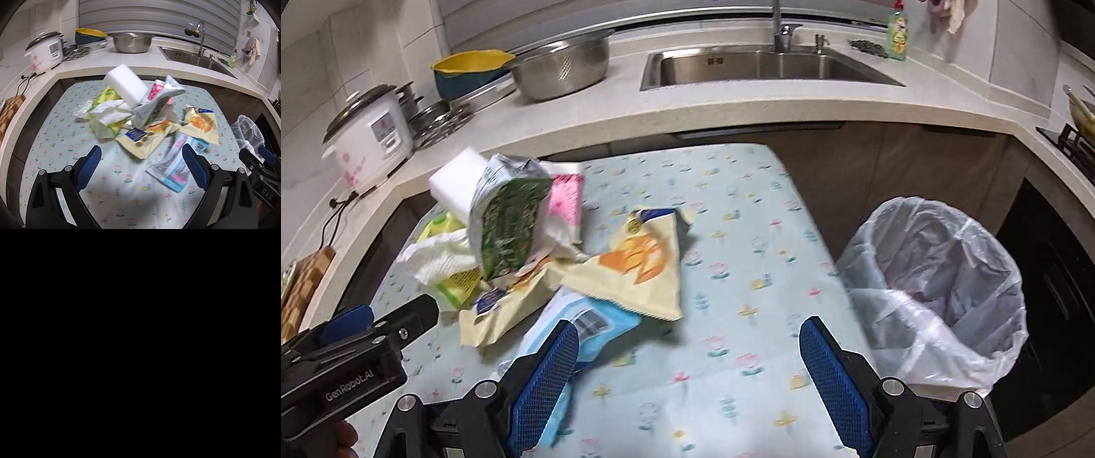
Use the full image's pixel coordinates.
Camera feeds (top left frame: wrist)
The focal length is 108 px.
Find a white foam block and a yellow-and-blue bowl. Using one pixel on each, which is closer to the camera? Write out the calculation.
White foam block: pixel (127, 84), depth ≈ 24.0 cm
Yellow-and-blue bowl: pixel (89, 35), depth ≈ 53.4 cm
Compare the depths: 24.0 < 53.4
Answer: white foam block
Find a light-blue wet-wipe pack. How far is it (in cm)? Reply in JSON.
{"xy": [173, 169], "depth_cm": 17.1}
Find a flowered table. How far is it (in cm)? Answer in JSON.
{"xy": [57, 155], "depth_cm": 20.7}
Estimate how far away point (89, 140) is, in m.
0.25
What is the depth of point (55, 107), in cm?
33.5
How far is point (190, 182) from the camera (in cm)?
18.3
